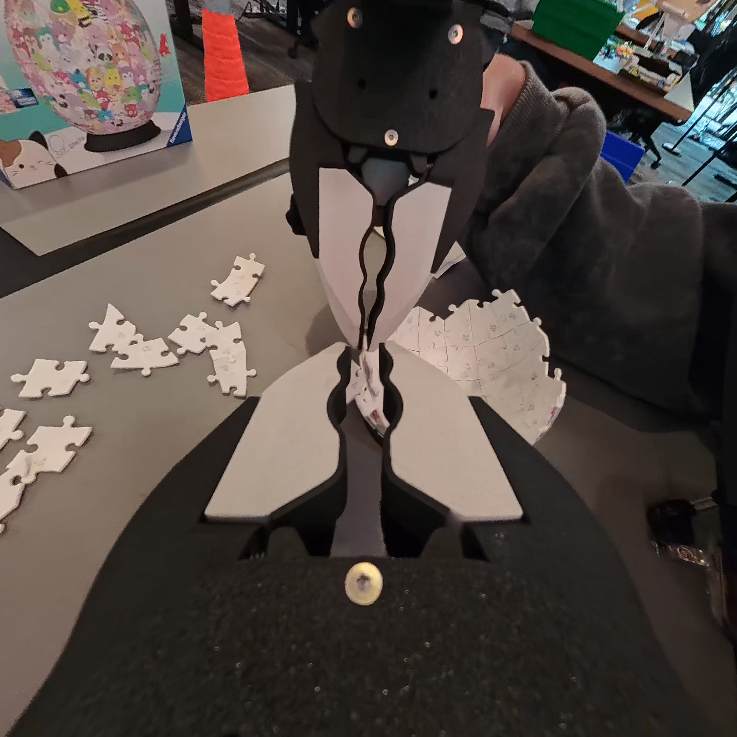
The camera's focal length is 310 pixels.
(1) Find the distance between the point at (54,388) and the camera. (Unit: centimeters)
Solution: 20.2 centimeters
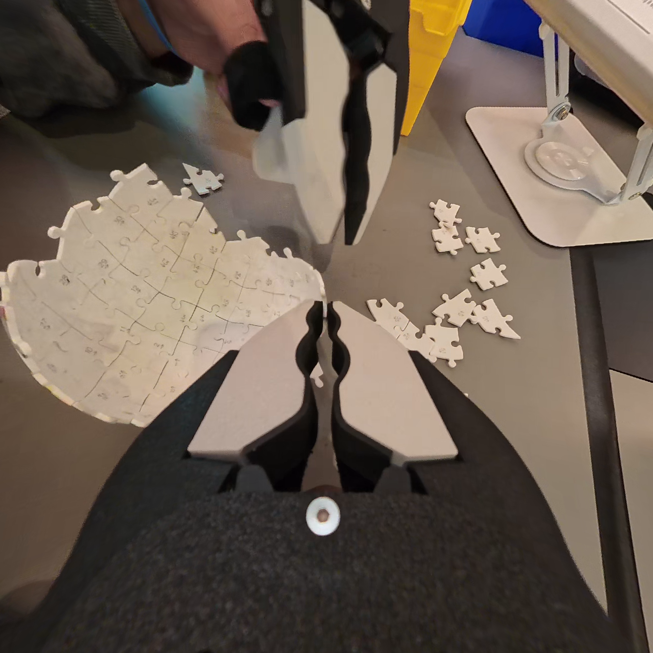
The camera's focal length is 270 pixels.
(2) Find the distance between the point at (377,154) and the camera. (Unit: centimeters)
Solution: 15.3 centimeters
